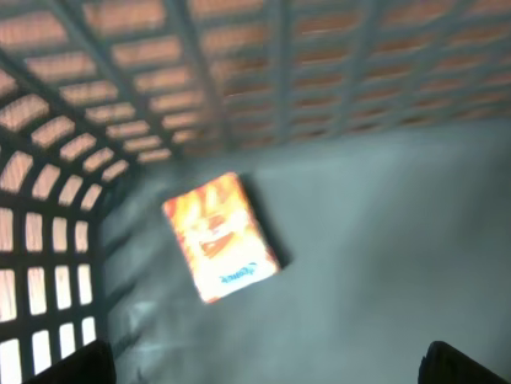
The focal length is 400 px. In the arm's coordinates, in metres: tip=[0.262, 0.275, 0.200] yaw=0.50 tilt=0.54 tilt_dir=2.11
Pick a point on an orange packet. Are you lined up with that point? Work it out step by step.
Orange packet: pixel (224, 236)
Where the gripper would land: (270, 292)
Offset right in the picture ≈ -0.030 m
Offset up in the picture ≈ 0.038 m
Picture right, in the arm's axes = (cos(yaw), sin(yaw)) = (cos(0.50), sin(0.50)) = (0.878, 0.479)
Picture up, in the arm's axes = (-sin(yaw), cos(yaw)) = (-0.479, 0.878)
Move = offset right × picture right + offset up × picture up = -0.030 × (0.878, 0.479) + 0.038 × (-0.479, 0.878) = (-0.045, 0.019) m
New position = tip + move = (0.262, 0.275) + (-0.045, 0.019) = (0.217, 0.294) m
Distance to move = √((-0.045)² + 0.019²) = 0.049 m
Lined up (within 0.02 m)? 0.049 ≥ 0.02, so no
